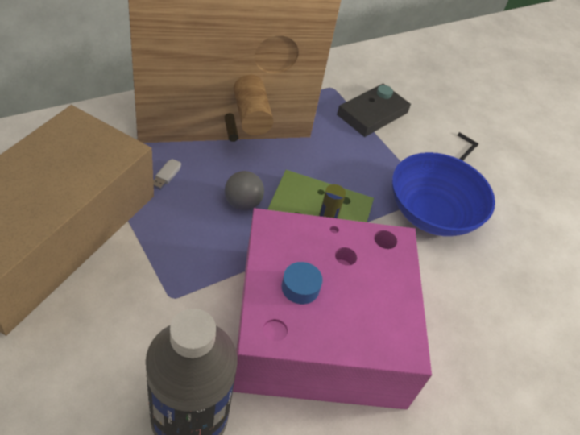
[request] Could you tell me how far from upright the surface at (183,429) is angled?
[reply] ~0°.
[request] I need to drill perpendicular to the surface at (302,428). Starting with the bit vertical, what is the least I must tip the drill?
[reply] ~0°.
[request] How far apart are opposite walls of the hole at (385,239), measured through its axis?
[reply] ~0.9 inches.
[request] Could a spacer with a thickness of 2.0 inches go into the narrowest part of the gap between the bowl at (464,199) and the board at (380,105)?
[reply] Yes.
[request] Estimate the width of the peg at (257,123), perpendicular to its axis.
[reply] ~1.3 inches.
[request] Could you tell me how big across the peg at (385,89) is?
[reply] ~0.8 inches.
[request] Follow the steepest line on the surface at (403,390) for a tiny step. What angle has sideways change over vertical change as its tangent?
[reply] ~0°.
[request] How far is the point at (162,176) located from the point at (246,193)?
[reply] ~4.1 inches.
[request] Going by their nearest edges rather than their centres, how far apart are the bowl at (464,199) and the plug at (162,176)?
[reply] ~9.4 inches.
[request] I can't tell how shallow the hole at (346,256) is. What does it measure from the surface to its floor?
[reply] ~0.8 inches.
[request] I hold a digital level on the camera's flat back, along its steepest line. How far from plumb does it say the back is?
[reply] ~49°.
